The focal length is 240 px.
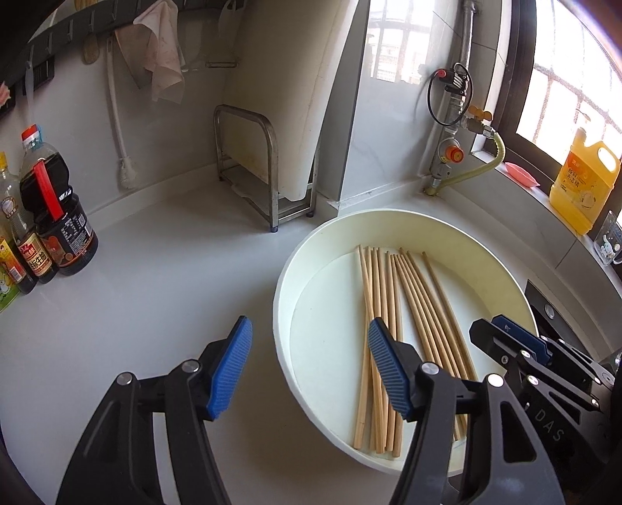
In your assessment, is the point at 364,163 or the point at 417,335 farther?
the point at 364,163

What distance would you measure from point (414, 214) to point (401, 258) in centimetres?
6.1

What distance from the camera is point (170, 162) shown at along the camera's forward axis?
0.375 metres

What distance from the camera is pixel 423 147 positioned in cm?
42.5

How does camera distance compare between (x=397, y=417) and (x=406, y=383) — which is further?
(x=397, y=417)

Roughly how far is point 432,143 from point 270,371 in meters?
0.536

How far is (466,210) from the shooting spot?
0.459 meters

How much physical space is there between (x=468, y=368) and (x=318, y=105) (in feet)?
1.068

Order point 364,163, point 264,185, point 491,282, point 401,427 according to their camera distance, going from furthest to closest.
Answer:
1. point 264,185
2. point 364,163
3. point 491,282
4. point 401,427

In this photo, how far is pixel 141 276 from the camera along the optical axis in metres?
0.277

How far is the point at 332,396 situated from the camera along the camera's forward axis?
0.599 ft

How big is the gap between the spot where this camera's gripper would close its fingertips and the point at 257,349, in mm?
129

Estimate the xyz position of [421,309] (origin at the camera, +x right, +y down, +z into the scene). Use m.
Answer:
(0.125, 0.055, 0.244)

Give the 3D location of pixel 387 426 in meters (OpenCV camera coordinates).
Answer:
(0.065, 0.141, 0.159)

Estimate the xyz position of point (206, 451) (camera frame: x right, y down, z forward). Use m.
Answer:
(-0.026, 0.048, 0.041)

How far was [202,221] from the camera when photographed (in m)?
0.366

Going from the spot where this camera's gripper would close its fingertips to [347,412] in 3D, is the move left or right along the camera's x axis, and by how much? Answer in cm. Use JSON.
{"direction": "right", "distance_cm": 3.2}

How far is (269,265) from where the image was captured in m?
0.313

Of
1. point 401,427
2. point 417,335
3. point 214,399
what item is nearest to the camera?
point 214,399

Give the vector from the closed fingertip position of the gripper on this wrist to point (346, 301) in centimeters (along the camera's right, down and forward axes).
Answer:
(3.9, 0.9, 12.2)

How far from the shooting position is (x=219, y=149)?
16.25 inches

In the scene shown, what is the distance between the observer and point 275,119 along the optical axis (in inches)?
9.86

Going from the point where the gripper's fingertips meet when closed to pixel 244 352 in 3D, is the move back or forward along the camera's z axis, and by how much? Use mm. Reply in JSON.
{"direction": "back", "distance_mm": 29}

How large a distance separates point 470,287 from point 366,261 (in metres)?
0.160

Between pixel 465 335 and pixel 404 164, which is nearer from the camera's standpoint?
pixel 465 335

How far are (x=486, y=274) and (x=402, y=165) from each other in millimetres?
262

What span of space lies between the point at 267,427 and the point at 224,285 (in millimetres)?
175
